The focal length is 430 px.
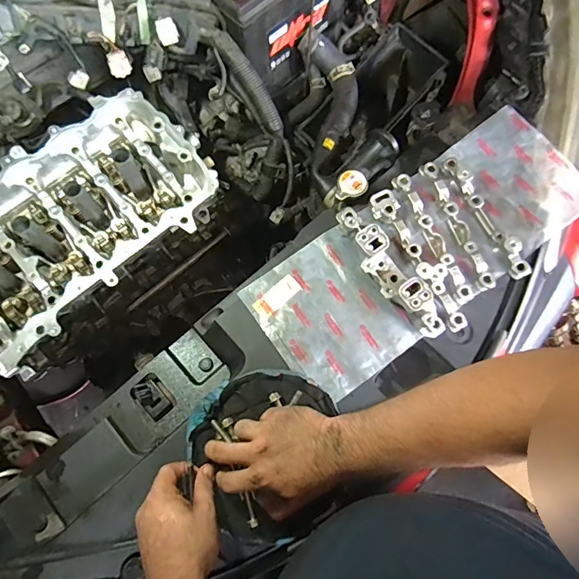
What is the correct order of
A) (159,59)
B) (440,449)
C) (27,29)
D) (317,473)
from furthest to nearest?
1. (159,59)
2. (27,29)
3. (317,473)
4. (440,449)

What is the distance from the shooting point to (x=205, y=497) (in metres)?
0.442

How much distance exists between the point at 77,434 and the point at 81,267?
9.79 inches

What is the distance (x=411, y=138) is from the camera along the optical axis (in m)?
0.698

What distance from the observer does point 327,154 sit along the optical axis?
681mm

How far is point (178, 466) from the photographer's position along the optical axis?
475 mm

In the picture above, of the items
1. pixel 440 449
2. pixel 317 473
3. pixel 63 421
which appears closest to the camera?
pixel 440 449

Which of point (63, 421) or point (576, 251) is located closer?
point (576, 251)

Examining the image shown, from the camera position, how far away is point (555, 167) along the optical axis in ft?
1.943

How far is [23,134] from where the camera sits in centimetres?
84.5

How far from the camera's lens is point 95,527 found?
1.576 feet

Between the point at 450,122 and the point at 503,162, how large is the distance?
0.409 feet

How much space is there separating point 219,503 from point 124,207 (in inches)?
17.44

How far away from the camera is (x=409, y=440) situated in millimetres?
382

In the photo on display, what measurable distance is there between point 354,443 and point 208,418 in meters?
0.180

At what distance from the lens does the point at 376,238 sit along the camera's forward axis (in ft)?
1.768

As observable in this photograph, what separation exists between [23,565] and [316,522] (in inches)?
12.63

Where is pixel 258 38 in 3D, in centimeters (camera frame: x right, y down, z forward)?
(-4.9, -39.3, 67.3)

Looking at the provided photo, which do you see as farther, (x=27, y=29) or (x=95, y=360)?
(x=95, y=360)

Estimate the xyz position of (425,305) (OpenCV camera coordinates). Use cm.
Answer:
(16.7, 2.0, 52.6)

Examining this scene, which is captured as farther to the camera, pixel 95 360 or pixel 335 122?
pixel 95 360

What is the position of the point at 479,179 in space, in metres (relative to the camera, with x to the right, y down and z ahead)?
(0.270, -0.157, 0.614)

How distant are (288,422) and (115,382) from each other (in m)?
0.578
